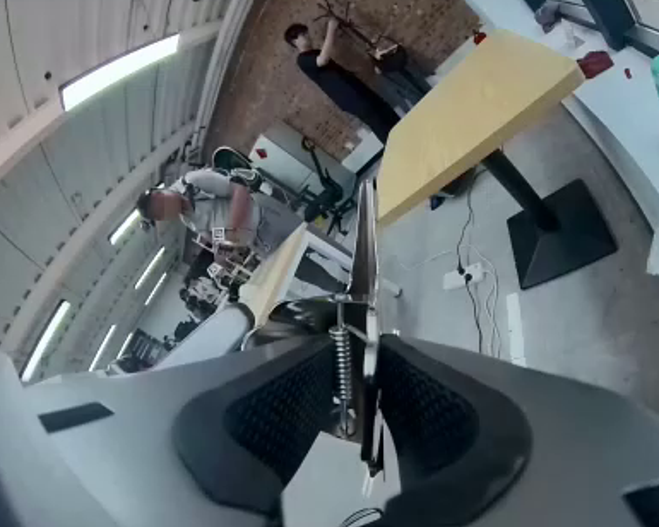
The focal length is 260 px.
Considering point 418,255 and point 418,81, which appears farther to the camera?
point 418,81

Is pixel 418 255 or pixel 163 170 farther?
pixel 163 170

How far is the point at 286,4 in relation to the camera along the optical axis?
2.052 m

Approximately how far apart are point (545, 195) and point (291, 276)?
1.292m

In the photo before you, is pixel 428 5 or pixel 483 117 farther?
pixel 428 5

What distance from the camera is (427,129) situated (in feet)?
2.225

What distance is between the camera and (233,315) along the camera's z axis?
0.560 feet

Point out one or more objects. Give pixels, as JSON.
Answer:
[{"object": "spring", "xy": [343, 361]}]

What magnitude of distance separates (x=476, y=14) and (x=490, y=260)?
2610 mm

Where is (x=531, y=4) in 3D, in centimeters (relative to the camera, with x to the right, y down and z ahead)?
(123.5, -153.6, 79.2)

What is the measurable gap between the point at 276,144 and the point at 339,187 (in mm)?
1042

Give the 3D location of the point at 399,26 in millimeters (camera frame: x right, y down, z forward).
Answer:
(711, -2505, 1969)

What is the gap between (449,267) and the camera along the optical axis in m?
1.367

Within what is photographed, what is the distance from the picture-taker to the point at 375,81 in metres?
2.563

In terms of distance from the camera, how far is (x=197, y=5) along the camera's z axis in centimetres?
184.1

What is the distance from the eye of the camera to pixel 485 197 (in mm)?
1330

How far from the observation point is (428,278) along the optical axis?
148.4cm

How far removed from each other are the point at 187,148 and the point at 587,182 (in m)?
5.182
